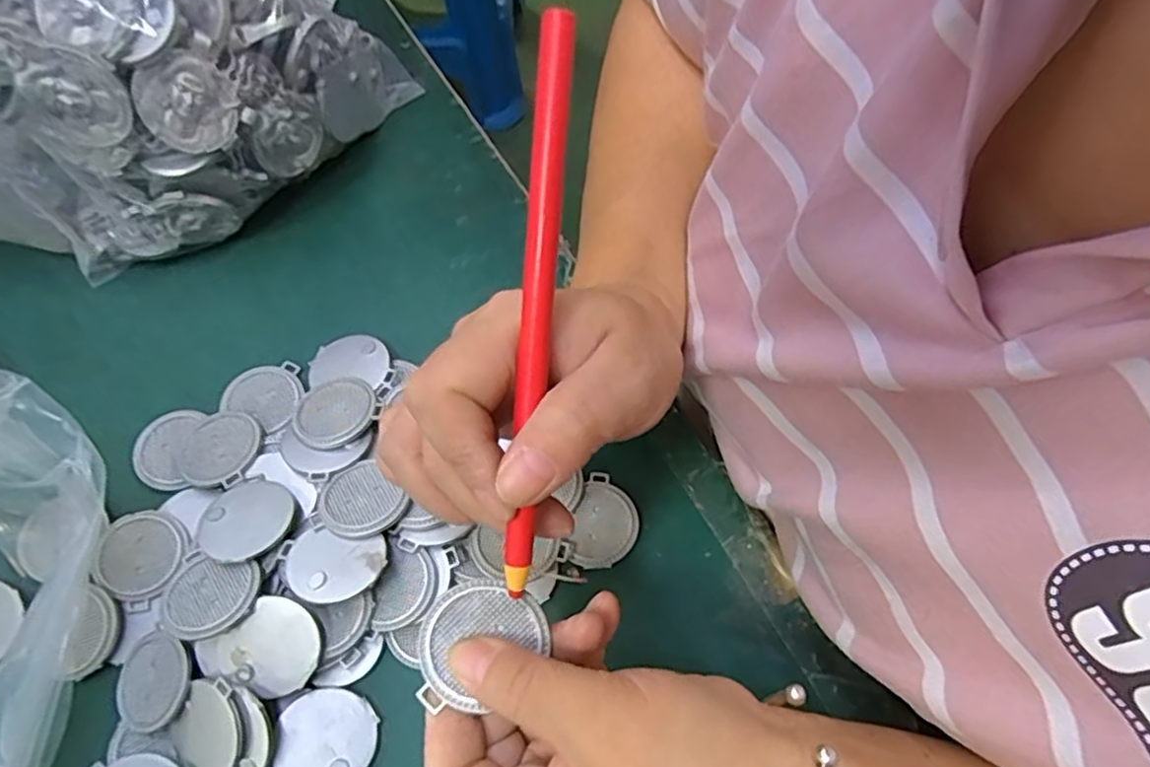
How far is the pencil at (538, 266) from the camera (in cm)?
19.0
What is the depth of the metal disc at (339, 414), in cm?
32.1
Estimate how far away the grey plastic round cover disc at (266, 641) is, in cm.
27.8
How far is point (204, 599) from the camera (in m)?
0.275
